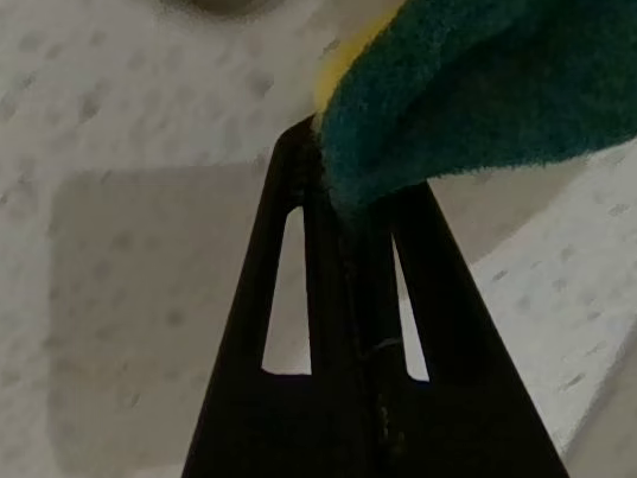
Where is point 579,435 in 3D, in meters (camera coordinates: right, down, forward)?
(0.057, 0.043, 0.178)

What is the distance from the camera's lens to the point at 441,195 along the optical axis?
0.496 feet

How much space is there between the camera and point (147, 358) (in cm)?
13.8

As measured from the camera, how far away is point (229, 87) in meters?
0.13

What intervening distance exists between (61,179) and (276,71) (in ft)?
0.14

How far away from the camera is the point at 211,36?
0.13 meters

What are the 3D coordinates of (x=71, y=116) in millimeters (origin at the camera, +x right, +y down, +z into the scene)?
(-41, -20, 122)

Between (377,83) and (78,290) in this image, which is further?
(78,290)

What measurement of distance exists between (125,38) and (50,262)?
40mm

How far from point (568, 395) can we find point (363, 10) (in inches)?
3.80

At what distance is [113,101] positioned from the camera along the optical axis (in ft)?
0.41

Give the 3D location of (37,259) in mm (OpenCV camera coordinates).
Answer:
(-48, 3, 126)

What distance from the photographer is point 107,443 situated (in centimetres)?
14.0

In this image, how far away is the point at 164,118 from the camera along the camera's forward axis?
12.8 centimetres

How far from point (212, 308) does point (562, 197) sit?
76 millimetres

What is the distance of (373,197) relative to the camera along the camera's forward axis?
0.11 metres

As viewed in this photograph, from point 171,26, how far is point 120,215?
0.03 m

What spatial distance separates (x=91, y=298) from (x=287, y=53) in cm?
5.5

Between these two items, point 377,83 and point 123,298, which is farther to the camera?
point 123,298

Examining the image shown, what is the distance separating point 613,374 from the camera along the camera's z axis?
0.580ft
